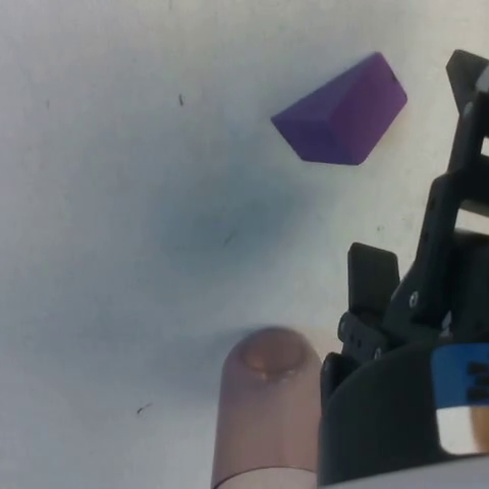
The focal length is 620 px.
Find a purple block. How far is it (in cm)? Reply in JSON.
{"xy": [336, 124], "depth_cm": 25.9}
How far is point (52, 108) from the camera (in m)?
0.277
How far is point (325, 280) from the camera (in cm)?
36.3
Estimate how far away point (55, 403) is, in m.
0.426
